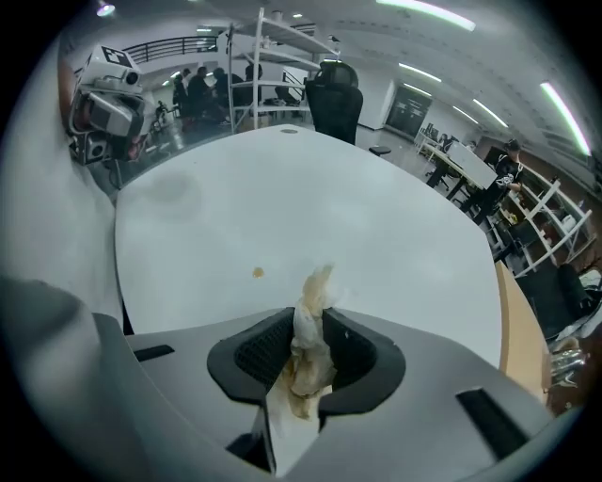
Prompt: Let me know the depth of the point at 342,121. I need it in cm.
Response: 69.8

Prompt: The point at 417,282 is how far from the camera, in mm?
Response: 138

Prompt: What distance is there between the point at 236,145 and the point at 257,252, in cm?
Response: 31.6

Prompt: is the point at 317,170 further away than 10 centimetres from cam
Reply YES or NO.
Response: YES

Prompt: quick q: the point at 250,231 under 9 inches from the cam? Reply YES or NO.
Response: YES

